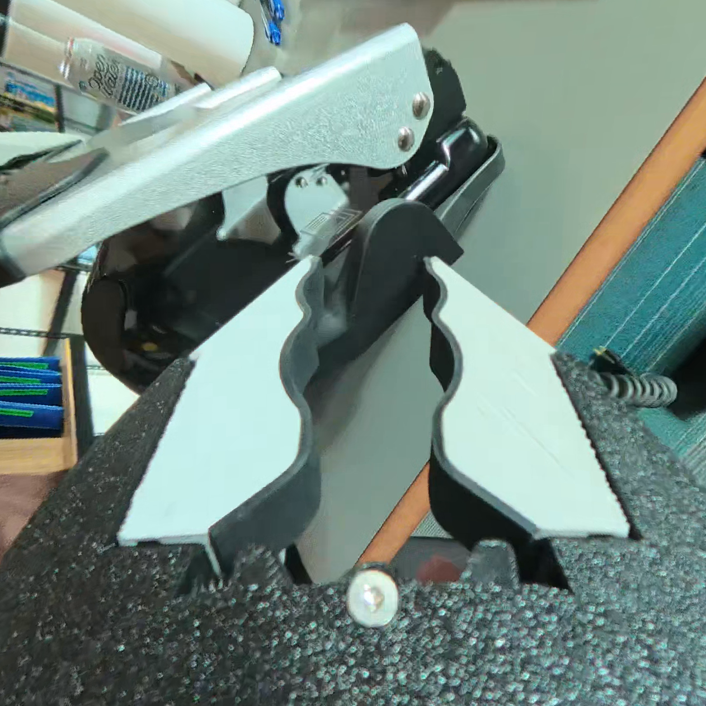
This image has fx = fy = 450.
Measure the straight-line distance from the surface at column 196, row 360 to the surface at column 98, row 458. I need it in millimetres. Digits only.
Answer:
26
Which has the larger distance to the camera, the surface at column 55, row 257 or the surface at column 83, row 277?
Answer:
surface at column 83, row 277
Pick the farther one: the surface at column 372, row 295 or the surface at column 196, row 360.
Answer:
surface at column 372, row 295
What's the distance to the surface at column 452, row 418 from the camera position (millimetres)? Digits only.
Answer:
81
Which one is closer to the lens, the surface at column 401, row 419 or the surface at column 98, row 458, in this image?
Answer:
surface at column 98, row 458
